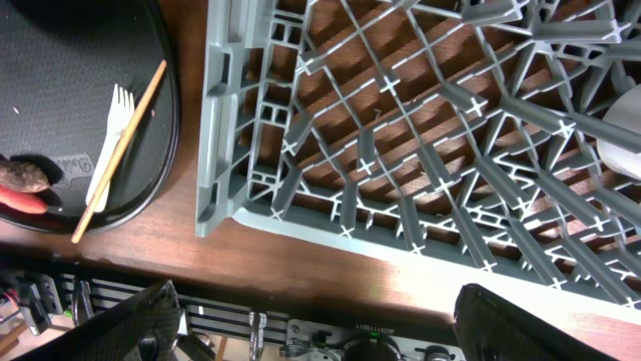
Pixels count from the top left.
Input: Suppose a robot drags the carrot @ <25, 202> a little to the left. Relative to the image, is that away from the centre or toward the centre?
A: toward the centre B: away from the centre
Output: B
Input: If I'm facing the camera, should I look to my left or right of the fork @ <123, 106> to find the carrot @ <25, 202>?
A: right B: left
Output: A
